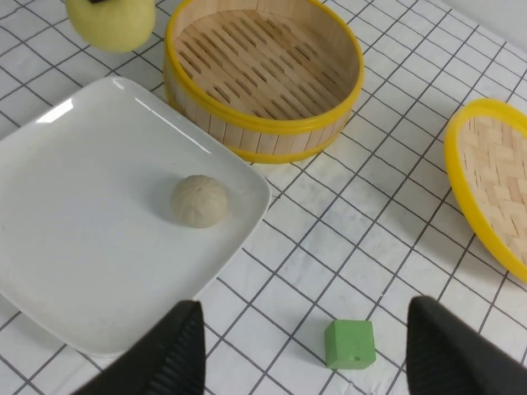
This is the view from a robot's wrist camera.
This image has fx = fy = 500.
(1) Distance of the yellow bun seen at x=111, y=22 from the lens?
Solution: 14.2 inches
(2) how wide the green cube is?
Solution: 1.7 inches
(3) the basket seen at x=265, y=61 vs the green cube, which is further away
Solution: the basket
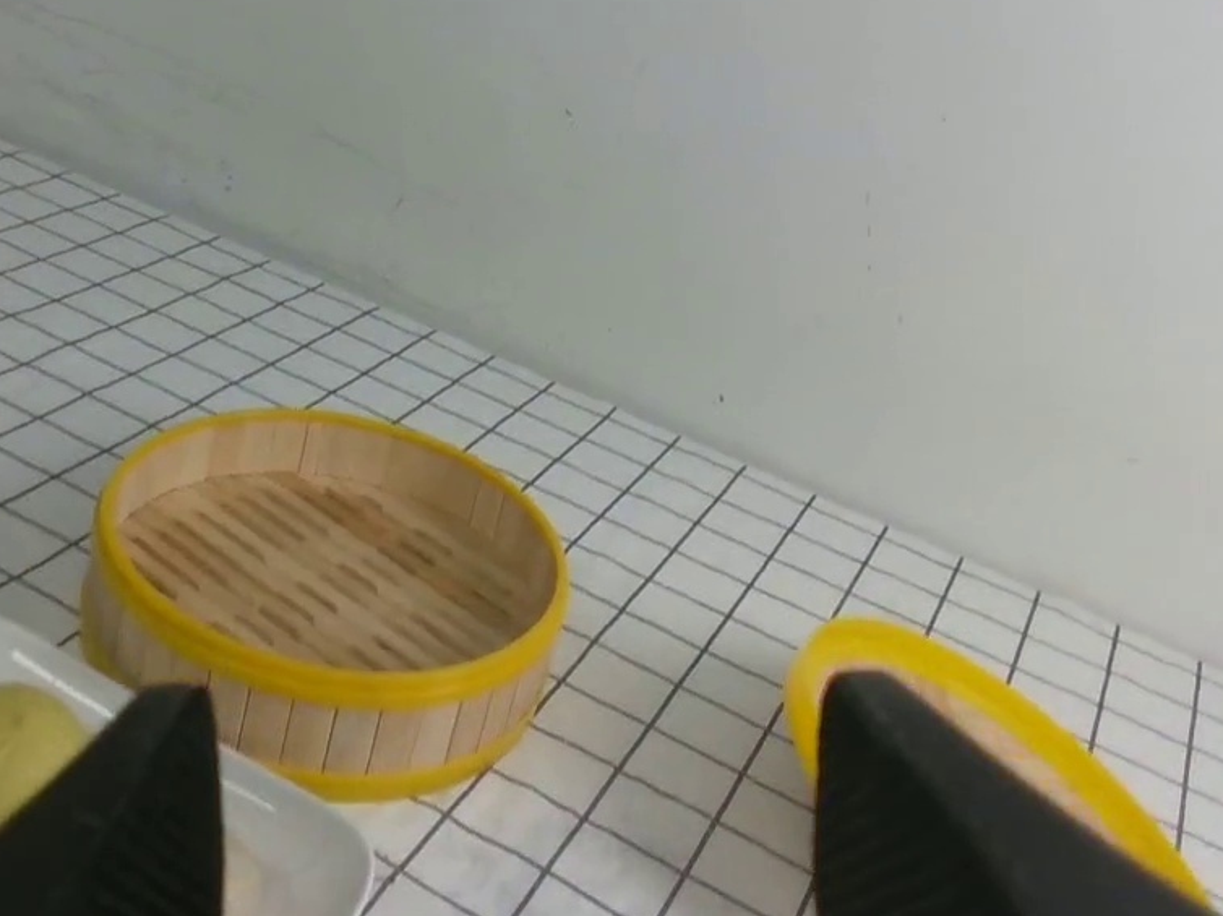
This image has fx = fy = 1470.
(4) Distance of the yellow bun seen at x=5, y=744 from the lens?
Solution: 21.8 inches
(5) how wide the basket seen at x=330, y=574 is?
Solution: 8.7 inches
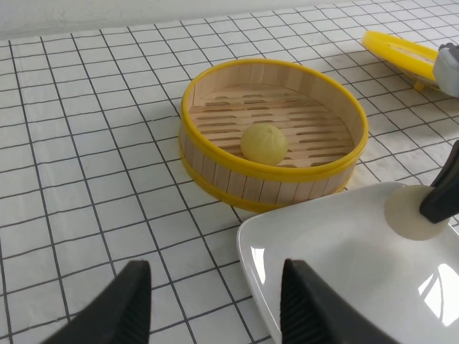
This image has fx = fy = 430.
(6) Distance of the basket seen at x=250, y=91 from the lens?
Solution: 23.8 inches
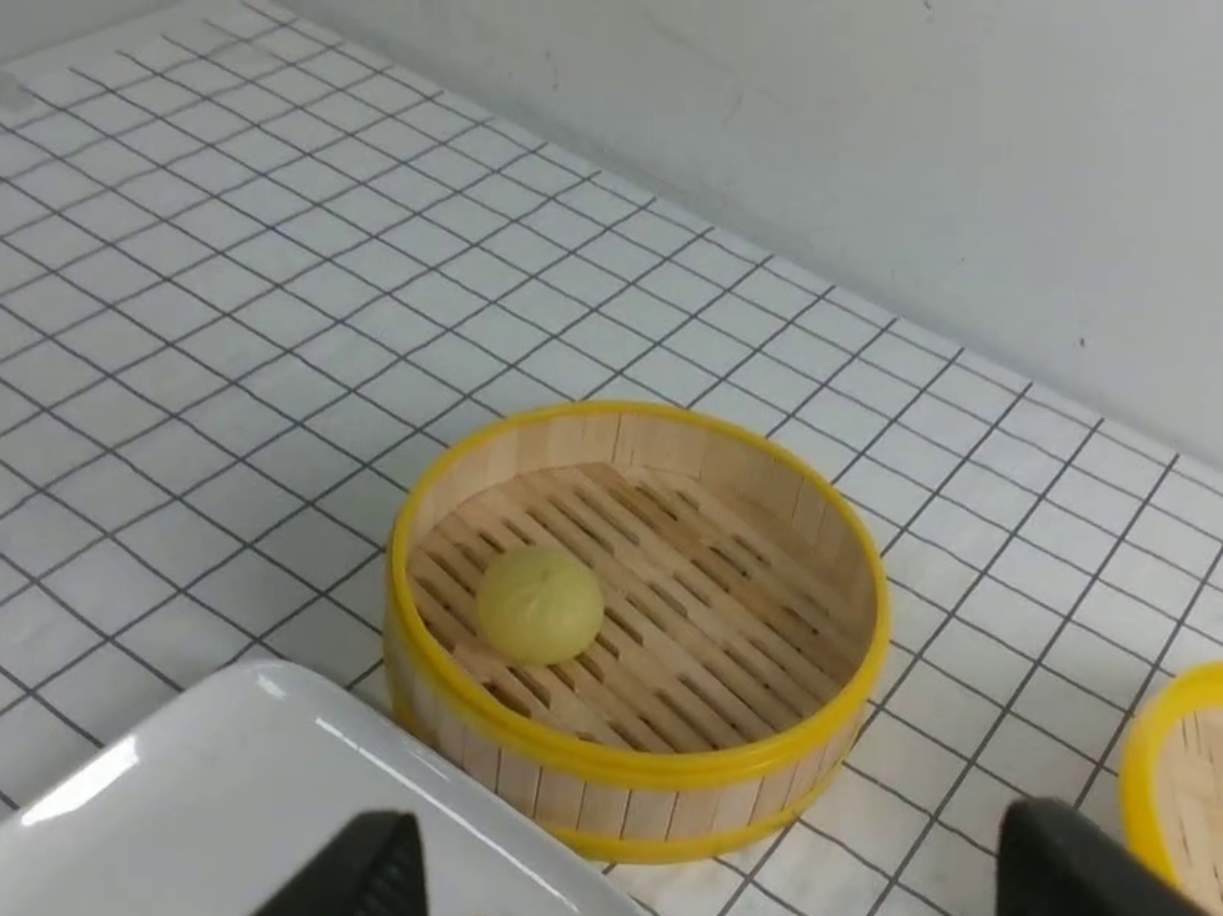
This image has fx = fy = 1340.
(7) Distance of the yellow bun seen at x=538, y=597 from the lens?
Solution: 22.5 inches
